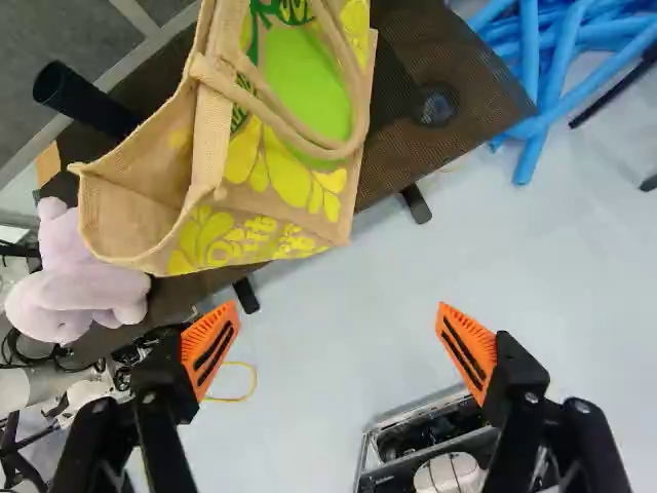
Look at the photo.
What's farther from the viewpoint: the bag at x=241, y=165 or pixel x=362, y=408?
Pixel x=362, y=408.
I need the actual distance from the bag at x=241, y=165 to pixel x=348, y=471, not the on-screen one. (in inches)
48.7 inches.
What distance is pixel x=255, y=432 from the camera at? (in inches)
43.1 inches.
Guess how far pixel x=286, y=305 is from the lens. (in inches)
44.4 inches.
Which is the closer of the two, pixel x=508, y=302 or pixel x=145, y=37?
Pixel x=145, y=37.
